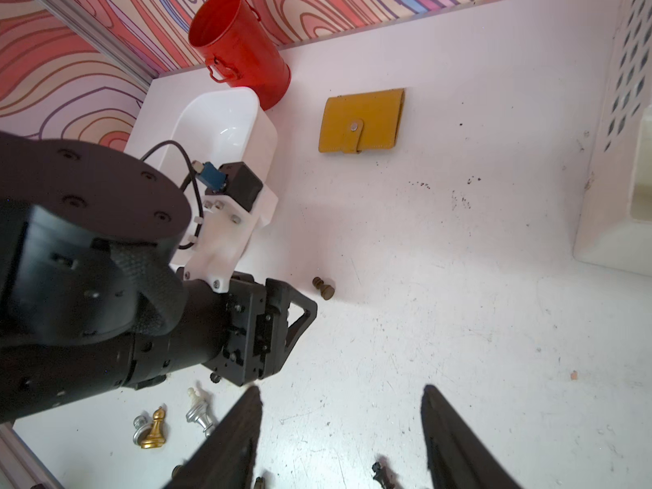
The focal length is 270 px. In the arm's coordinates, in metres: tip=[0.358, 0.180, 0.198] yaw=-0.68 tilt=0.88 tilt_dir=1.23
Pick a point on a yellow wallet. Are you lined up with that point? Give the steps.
Yellow wallet: at (360, 124)
Going straight down, the gripper lands at: (418, 369)
Gap right in the picture ≈ -0.046 m
Gap up in the picture ≈ 0.264 m
Picture right, in the arm's axes = (cos(yaw), sin(yaw)) = (cos(-0.68), sin(-0.68)) = (0.778, -0.629)
Picture up, in the arm's axes = (-sin(yaw), cos(yaw)) = (0.629, 0.778)
Move = gap right × picture right + gap up × picture up = -0.046 × (0.778, -0.629) + 0.264 × (0.629, 0.778) = (0.130, 0.234) m
Target = tip + move = (0.358, 0.180) + (0.130, 0.234) = (0.488, 0.414) m
Length of the move = √(0.130² + 0.234²) = 0.268 m
Lined up (within 0.02 m)? 0.268 ≥ 0.02, so no
